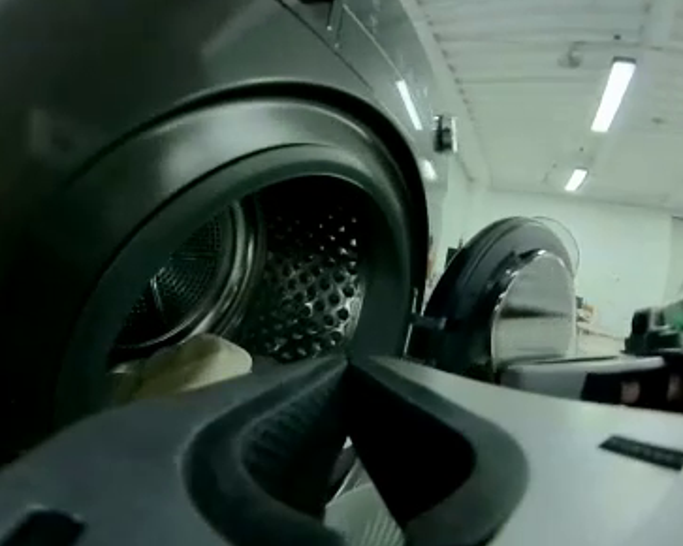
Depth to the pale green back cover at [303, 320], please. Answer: I'd need a view that shows the pale green back cover, and this one doesn't.
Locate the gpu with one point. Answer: I can't tell, because I don't see any gpu.
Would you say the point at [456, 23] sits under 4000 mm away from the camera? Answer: yes
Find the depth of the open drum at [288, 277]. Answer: 605 mm or so.
